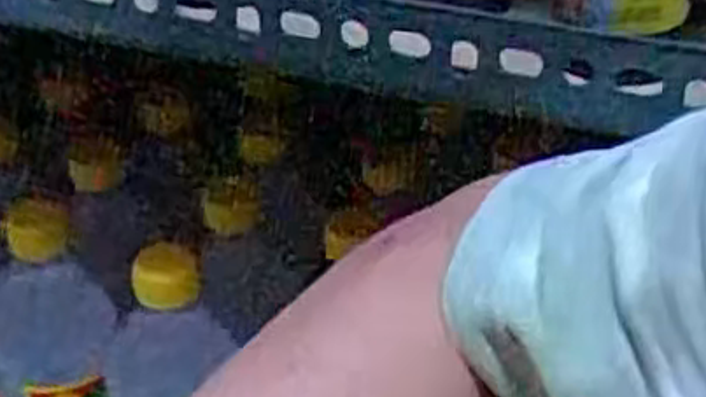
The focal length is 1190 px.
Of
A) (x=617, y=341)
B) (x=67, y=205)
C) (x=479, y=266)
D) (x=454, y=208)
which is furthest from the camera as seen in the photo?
(x=67, y=205)

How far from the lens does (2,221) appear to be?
1.889ft

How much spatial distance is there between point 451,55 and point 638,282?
0.365 feet

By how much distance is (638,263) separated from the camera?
0.309m

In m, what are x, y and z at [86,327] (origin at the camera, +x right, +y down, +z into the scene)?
(-0.127, 0.062, 0.584)

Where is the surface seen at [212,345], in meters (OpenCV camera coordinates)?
(-0.067, 0.071, 0.582)

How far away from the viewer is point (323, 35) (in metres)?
0.397

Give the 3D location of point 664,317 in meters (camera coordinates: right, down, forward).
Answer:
(0.080, 0.031, 0.301)

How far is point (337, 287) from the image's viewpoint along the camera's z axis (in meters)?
0.355

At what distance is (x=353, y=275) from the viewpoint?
358 millimetres

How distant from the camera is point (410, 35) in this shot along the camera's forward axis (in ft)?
1.258

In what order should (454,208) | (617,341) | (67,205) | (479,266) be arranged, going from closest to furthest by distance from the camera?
(617,341) → (479,266) → (454,208) → (67,205)

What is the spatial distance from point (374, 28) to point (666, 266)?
0.134 meters

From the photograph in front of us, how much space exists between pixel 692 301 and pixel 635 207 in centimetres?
3.3

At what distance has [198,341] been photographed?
581 mm

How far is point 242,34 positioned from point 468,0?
0.257 feet

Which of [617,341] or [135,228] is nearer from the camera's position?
[617,341]

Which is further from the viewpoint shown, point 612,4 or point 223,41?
point 223,41

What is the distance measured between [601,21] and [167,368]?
31.2cm

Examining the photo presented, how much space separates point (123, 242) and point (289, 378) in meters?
0.258

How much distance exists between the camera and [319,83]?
420 millimetres

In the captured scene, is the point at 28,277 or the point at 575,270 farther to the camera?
the point at 28,277

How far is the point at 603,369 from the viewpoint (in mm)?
308
